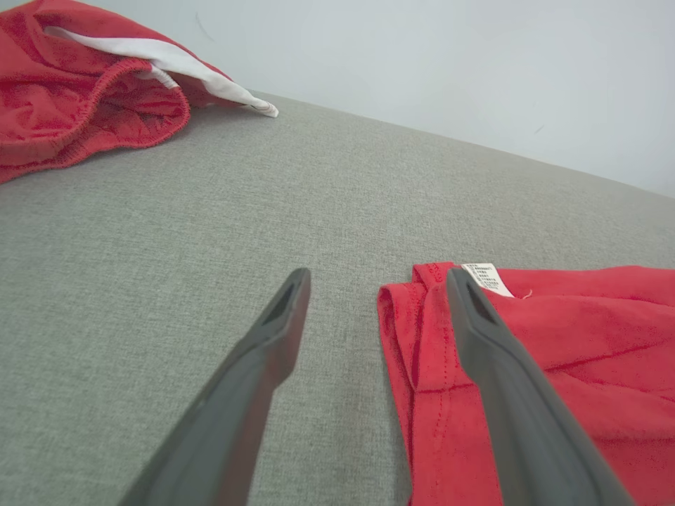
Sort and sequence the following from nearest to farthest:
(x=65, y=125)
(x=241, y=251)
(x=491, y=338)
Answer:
(x=491, y=338), (x=241, y=251), (x=65, y=125)

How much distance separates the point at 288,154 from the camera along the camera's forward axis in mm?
286

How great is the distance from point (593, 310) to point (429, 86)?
1.493 ft

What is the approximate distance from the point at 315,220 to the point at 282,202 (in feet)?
0.09

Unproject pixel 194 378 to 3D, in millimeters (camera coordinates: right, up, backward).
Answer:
(-62, -54, -156)

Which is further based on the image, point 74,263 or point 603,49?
point 603,49

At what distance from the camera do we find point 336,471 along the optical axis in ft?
0.46

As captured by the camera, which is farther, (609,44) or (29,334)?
(609,44)

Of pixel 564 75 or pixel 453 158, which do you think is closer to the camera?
pixel 453 158

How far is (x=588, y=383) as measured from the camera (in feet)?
0.57

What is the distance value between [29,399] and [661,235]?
49.0 cm

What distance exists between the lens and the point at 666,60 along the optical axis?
0.46 metres

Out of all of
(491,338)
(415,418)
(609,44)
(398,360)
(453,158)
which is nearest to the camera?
(491,338)

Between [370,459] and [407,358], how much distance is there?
0.04 metres

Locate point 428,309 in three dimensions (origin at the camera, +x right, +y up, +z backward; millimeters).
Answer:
(46, -28, -170)

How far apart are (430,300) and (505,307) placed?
0.05 metres

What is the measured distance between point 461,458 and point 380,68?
53.1 centimetres

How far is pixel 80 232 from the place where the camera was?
0.656ft

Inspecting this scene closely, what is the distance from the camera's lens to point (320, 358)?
16.9 cm

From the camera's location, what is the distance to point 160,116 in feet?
0.91

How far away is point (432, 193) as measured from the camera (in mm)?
276

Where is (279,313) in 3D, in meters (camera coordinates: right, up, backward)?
(-0.014, -0.015, -0.089)

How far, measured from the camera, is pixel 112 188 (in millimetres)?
227
